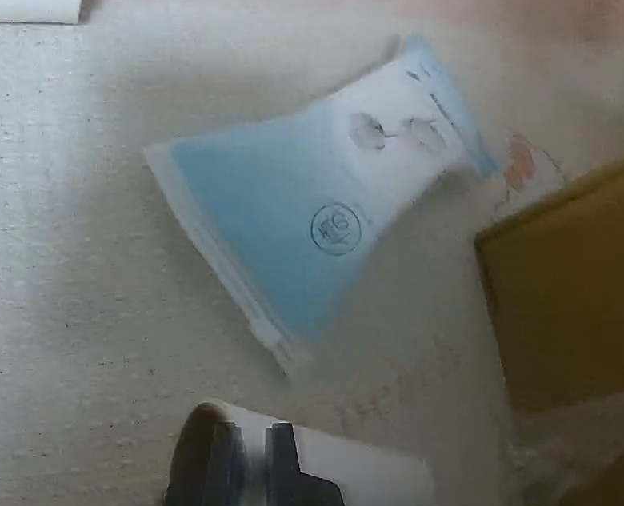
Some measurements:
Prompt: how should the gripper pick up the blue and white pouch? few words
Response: Pinch gently across the narrow middle

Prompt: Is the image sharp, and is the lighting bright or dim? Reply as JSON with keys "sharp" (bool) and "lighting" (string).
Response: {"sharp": false, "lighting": "dim"}

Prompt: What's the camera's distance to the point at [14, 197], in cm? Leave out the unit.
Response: 18.1

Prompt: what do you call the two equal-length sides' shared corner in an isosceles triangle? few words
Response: The apex, or vertex

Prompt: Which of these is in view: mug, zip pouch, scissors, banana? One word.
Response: Pouch

